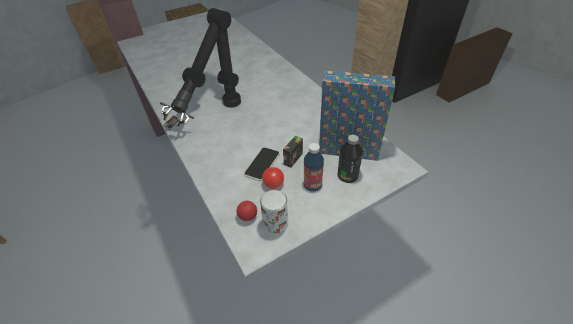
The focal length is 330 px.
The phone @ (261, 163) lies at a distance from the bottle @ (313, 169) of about 225 mm.
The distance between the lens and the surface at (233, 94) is 1331 mm.
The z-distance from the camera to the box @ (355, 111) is 993 mm.
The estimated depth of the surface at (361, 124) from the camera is 1022 mm.
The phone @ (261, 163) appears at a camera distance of 1115 mm.
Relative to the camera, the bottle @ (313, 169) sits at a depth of 959 mm.
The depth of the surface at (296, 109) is 1334 mm.
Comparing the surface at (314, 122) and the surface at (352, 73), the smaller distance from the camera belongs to the surface at (352, 73).
